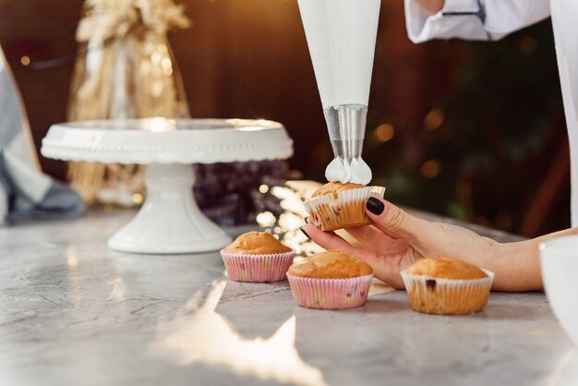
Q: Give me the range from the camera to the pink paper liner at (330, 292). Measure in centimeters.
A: 111.6 centimeters
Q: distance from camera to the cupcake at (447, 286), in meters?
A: 1.087 meters
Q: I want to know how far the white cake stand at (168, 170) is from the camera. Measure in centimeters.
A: 148.3 centimeters
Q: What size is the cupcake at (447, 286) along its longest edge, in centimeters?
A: 6.9 centimeters
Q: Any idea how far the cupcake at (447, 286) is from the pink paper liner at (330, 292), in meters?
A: 0.097 meters
